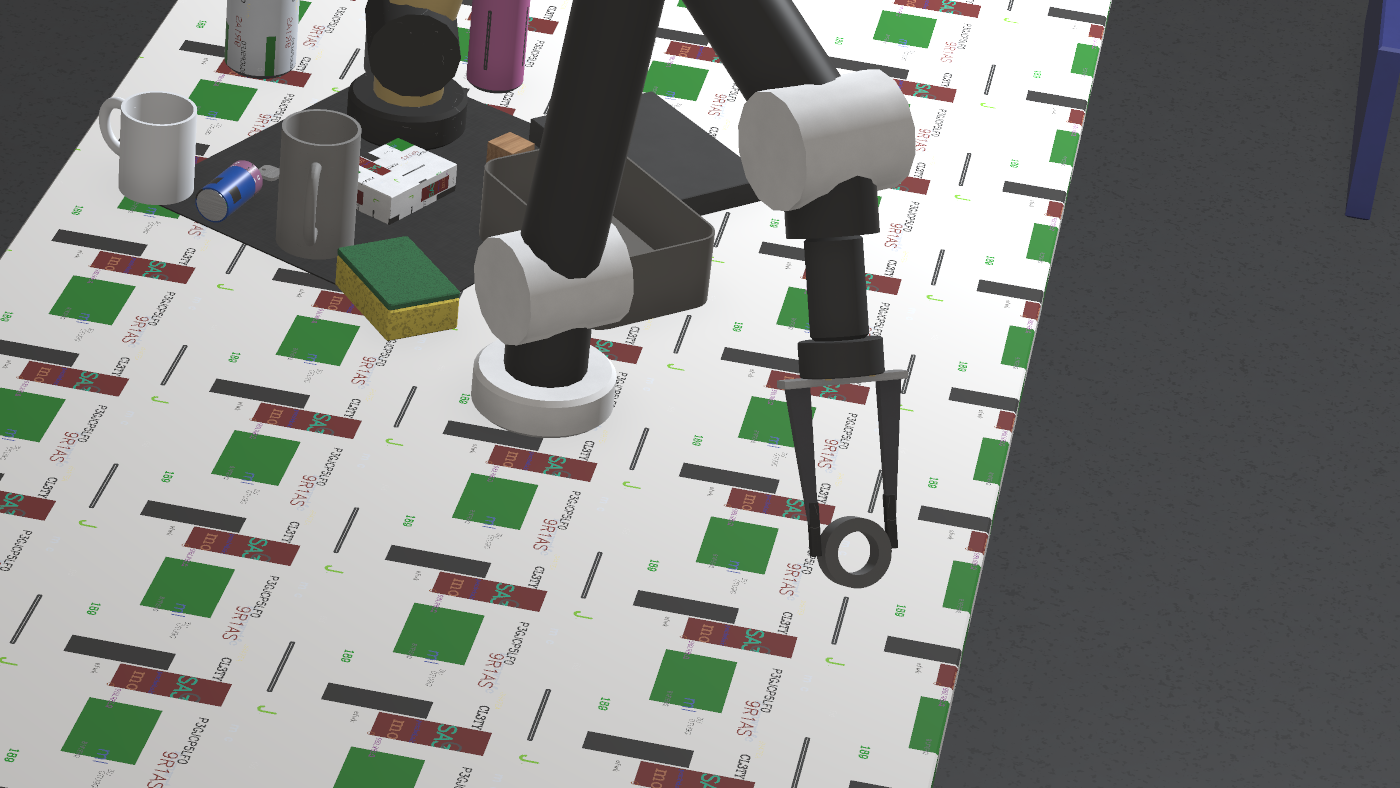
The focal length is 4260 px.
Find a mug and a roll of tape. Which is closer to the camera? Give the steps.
Mug: at (318, 183), depth ≈ 358.4 cm
Roll of tape: at (874, 562), depth ≈ 313.0 cm
Depths: 313.0 < 358.4
Closer: roll of tape
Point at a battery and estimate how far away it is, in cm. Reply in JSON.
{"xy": [228, 191], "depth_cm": 367.5}
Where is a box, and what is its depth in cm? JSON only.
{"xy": [401, 180], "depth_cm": 372.6}
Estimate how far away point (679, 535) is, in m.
3.332
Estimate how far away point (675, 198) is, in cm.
366.7
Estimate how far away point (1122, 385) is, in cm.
523.6
